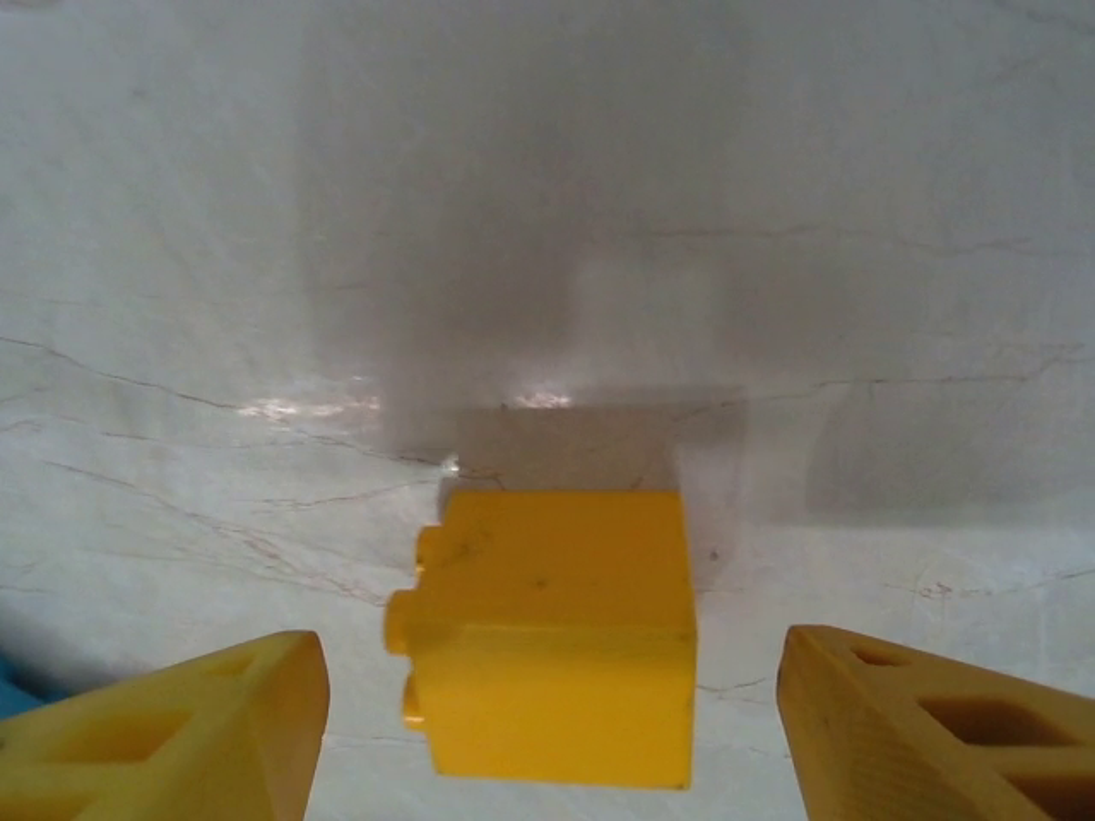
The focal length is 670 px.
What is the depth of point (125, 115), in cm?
9.3
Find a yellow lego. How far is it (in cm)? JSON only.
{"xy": [544, 625], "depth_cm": 8.7}
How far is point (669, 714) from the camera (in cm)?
9.1
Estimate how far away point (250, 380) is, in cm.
11.0
